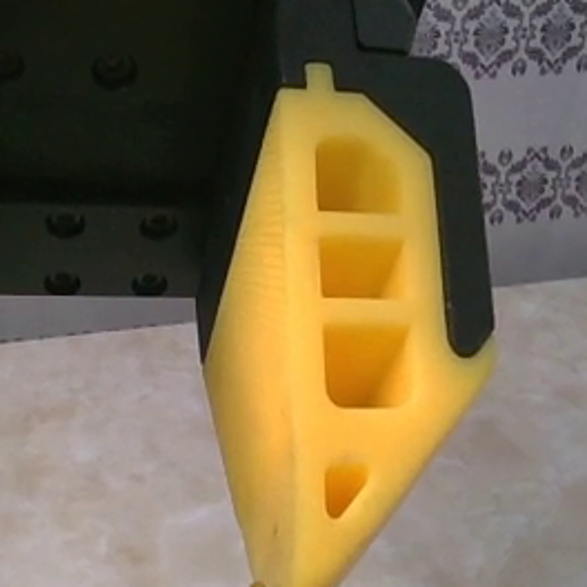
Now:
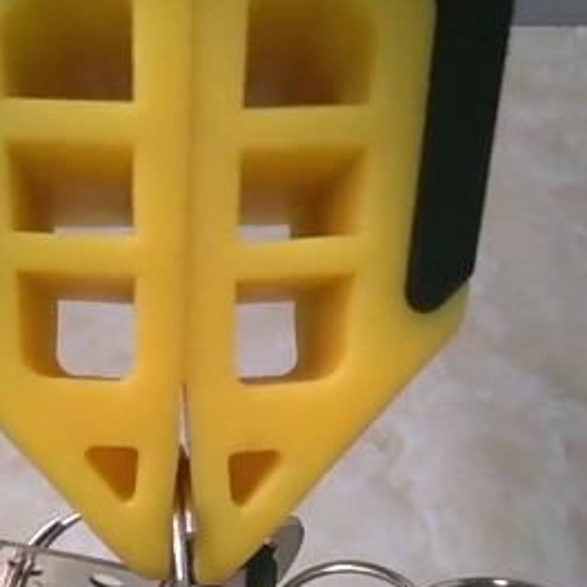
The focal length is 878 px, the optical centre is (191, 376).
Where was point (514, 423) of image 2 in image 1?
out of view
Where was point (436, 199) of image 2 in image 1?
moved
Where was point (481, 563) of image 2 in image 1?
out of view
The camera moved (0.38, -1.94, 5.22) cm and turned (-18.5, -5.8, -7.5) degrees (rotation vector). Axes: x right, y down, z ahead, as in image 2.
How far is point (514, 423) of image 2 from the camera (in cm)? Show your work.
Match in image 1: out of view, so can't triangulate
Depth by eye ≈ 37.8 cm
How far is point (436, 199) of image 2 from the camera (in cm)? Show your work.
Match in image 1: it moved, so can't triangulate
Depth by eye ≈ 7.4 cm
